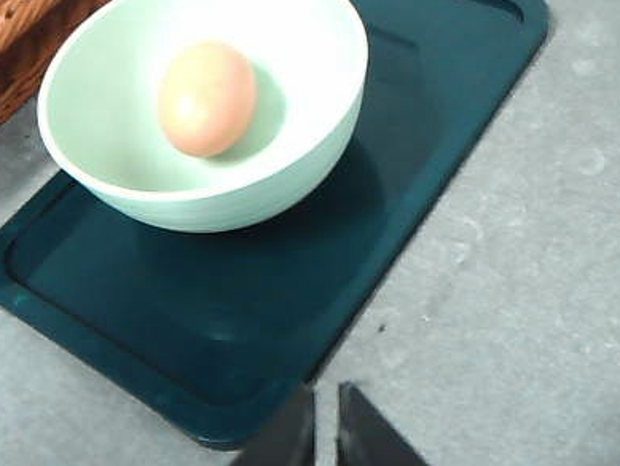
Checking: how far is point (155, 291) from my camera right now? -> Looks like 12.0 inches.
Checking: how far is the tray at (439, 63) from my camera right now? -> Looks like 13.8 inches.
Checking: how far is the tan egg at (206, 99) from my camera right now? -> Looks like 12.2 inches.
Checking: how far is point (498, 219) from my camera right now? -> Looks like 11.9 inches.
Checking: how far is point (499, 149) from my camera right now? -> Looks like 12.6 inches.
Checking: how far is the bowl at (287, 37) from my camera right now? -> Looks like 13.0 inches.
